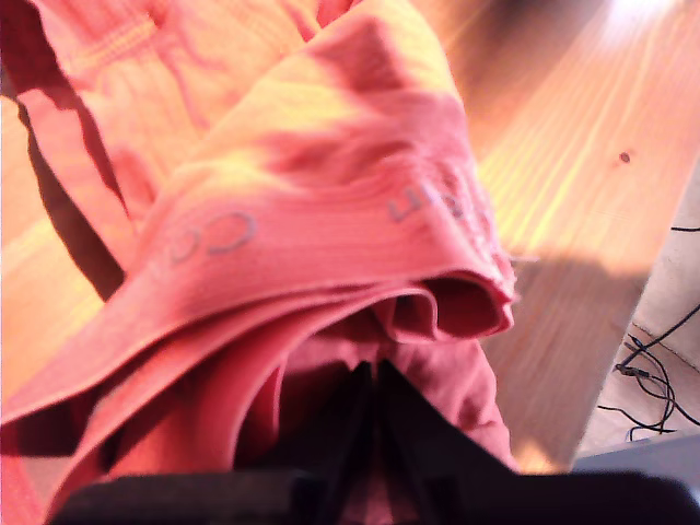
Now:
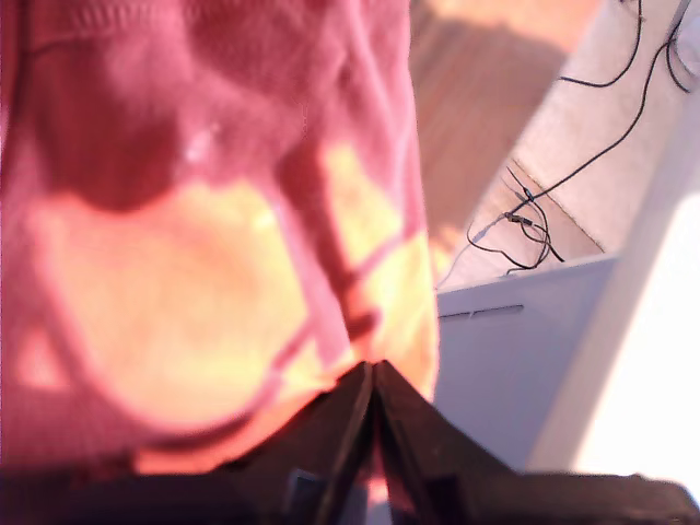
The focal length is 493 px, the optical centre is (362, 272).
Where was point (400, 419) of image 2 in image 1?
on the gripper
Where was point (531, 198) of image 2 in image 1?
[642, 348]
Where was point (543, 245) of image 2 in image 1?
[666, 401]
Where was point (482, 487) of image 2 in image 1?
on the gripper
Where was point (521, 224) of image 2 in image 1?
[637, 377]
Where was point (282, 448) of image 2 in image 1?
on the gripper
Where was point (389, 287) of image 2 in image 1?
hidden
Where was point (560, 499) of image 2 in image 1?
on the gripper
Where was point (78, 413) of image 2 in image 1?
out of view
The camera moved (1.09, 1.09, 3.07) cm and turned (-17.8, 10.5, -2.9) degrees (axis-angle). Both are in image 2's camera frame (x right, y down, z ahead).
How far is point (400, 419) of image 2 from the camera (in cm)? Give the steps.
In image 1: it moves with the camera, so can't triangulate
Estimated depth: about 9.8 cm
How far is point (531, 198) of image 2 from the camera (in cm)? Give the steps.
In image 1: (642, 348)
Lens distortion: small
Corrected for the turn = (642, 348) rotated by (17.8, -10.5, 2.9) degrees = (532, 204)
Shift in y = 204 - 198 = 6 px, too small to triangulate
Estimated depth: about 140.3 cm
